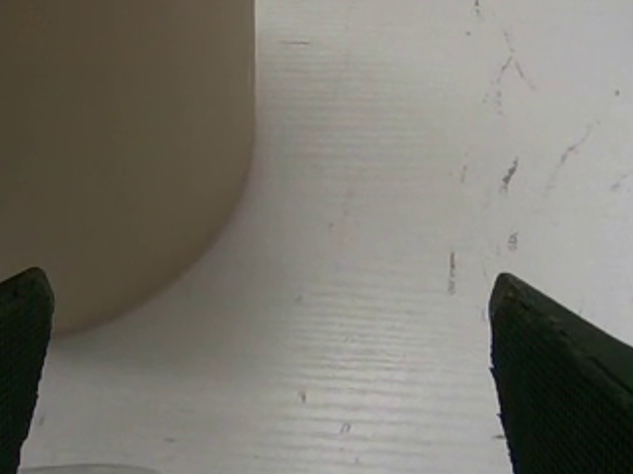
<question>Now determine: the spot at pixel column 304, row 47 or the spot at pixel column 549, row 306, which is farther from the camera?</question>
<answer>The spot at pixel column 304, row 47, by depth.</answer>
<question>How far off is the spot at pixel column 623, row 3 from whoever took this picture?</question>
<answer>317 mm from the camera.</answer>
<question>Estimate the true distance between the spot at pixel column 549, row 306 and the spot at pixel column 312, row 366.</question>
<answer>135 mm</answer>
